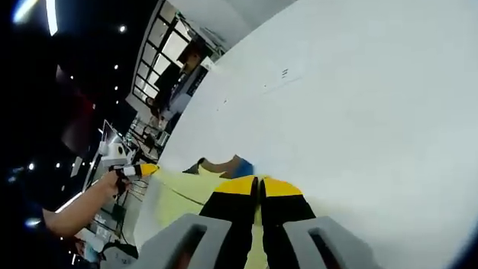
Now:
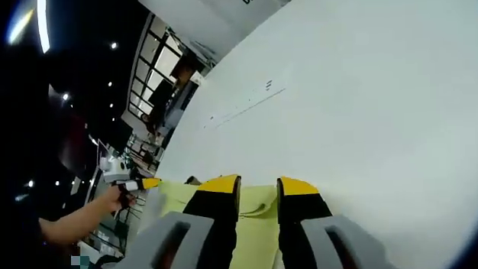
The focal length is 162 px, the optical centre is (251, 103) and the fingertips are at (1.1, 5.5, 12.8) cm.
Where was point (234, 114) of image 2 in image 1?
[245, 99]
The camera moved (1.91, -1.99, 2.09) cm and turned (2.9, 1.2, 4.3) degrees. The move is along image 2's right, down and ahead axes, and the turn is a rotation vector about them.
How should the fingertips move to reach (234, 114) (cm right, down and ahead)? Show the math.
Match in image 1: (245, 99)
Lens distortion: small
Corrected for the turn = (245, 99) rotated by (-2.9, -1.2, -4.3) degrees = (242, 108)
Disparity in x = 242 - 234 = 8 px, too small to triangulate
Estimated depth ≈ 38.8 cm
Right of the camera = (x - centre x) * depth / focal length = (234 - 251) * 38.8 / 162 = -4.1 cm
Down from the camera = (y - centre y) * depth / focal length = (114 - 103) * 38.8 / 162 = 2.6 cm
From the fingertips = (right, down, depth) - fingertips = (-4.1, 2.6, 38.8) - (1.1, 5.5, 12.8) = (-5.2, -2.9, 26.0) cm
Between the fingers? no
